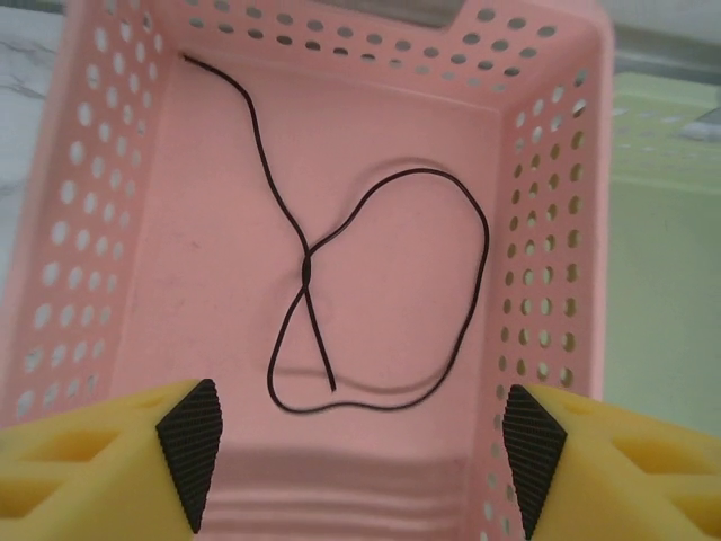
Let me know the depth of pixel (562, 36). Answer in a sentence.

From the viewpoint of this photo, pixel (562, 36) is 7.6 inches away.

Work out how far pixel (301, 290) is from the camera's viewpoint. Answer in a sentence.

Pixel (301, 290) appears at a camera distance of 9.1 inches.

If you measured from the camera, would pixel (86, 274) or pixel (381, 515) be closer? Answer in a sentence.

Of pixel (86, 274) and pixel (381, 515), the lower depth value goes to pixel (86, 274).

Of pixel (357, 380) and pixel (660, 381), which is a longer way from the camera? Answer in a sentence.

Comparing pixel (357, 380) with pixel (660, 381), the object at greater depth is pixel (660, 381).

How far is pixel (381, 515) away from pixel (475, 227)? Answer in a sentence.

The real-world distance between pixel (381, 515) and pixel (475, 227) is approximately 6.5 inches.

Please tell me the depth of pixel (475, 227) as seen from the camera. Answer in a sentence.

The scene depth at pixel (475, 227) is 9.9 inches.

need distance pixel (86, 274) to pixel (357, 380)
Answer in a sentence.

A straight line from pixel (86, 274) to pixel (357, 380) would be 5.4 inches long.

